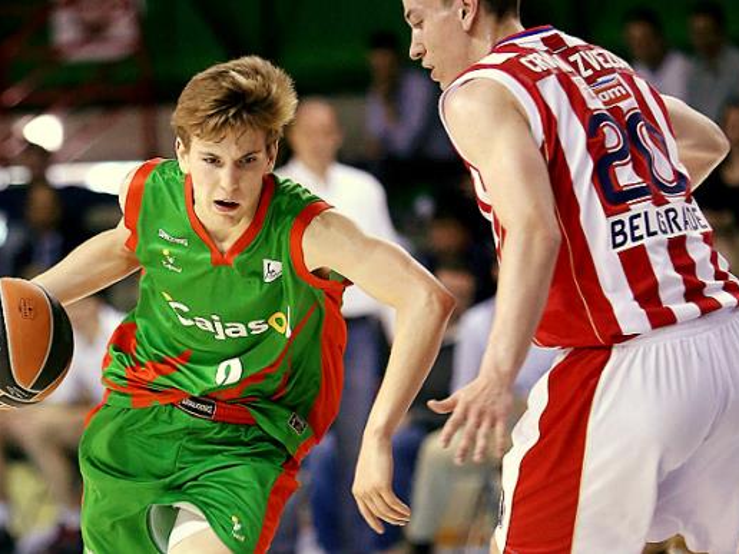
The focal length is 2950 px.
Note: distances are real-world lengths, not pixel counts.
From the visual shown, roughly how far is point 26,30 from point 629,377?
14.4 meters

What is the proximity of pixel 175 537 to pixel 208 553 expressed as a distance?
0.24m

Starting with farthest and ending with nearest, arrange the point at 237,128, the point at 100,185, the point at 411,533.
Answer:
the point at 100,185 > the point at 411,533 > the point at 237,128

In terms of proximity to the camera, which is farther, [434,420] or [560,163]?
[434,420]

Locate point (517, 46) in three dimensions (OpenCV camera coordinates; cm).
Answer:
(32, -50, 638)

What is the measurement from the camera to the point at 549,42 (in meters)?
6.52

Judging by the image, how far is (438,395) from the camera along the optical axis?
49.9 feet

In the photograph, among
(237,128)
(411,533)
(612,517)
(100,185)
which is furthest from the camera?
(100,185)

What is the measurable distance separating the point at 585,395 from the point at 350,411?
25.5 ft

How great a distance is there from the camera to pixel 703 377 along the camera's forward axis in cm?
611

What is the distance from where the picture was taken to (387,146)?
17.8 meters

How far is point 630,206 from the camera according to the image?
6.17 m

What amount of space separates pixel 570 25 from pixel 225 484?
45.5 feet

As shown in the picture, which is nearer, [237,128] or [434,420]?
[237,128]

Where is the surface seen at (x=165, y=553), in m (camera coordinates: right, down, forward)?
(-0.54, 0.73, 7.75)

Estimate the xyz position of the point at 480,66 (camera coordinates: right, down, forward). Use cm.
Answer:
(23, -44, 620)

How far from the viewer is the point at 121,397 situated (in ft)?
26.1

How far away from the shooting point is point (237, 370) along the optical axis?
25.3 feet

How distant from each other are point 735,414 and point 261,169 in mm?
1765

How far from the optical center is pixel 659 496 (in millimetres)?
6383

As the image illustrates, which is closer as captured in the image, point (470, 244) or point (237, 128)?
point (237, 128)

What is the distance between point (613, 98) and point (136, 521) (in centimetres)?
204

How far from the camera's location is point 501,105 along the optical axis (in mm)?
5953
